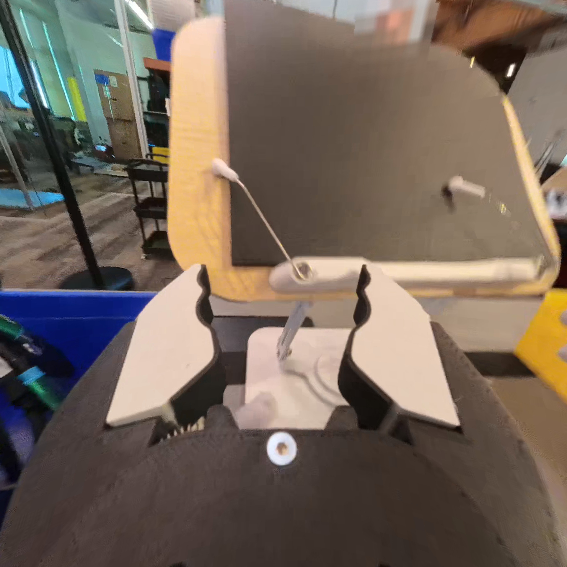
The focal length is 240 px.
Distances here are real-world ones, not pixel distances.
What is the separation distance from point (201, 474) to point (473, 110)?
0.353 meters

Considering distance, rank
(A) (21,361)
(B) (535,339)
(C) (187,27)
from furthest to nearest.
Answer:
(B) (535,339) > (C) (187,27) > (A) (21,361)

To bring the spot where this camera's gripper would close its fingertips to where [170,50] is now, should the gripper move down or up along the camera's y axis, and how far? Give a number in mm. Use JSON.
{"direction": "up", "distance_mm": 997}

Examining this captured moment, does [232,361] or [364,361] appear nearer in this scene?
[364,361]

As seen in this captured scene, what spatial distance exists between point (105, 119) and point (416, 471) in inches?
246.01

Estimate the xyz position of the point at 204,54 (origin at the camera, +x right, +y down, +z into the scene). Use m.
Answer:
(-0.059, -0.172, 0.178)

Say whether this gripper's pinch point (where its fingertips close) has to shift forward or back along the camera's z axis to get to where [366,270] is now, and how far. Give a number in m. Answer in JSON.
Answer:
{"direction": "back", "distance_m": 0.028}

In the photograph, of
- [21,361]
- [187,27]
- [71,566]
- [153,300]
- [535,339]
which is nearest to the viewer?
[71,566]

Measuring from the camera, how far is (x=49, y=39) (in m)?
3.504

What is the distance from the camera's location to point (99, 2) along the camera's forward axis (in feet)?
10.485

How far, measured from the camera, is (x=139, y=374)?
0.068 m

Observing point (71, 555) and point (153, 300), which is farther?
point (153, 300)

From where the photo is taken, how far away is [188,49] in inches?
6.94

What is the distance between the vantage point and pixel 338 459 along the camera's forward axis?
4.7 centimetres

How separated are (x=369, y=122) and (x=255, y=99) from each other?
0.096 meters

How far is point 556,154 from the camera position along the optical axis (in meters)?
4.737

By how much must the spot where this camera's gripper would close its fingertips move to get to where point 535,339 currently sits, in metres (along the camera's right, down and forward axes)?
(0.355, 0.089, 0.192)

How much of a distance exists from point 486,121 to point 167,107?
96.40 inches

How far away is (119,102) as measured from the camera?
420.4 centimetres

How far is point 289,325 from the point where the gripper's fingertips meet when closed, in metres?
0.105

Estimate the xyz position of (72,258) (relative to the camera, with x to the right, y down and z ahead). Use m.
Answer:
(-1.625, -0.192, 1.830)

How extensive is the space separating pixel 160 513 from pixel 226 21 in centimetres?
29.6

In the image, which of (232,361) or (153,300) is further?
(232,361)

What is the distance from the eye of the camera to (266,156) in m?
0.169

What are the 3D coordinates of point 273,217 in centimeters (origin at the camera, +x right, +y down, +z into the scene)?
(-0.7, -4.4, 15.9)

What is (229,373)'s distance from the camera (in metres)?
0.283

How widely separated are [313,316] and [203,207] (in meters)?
0.282
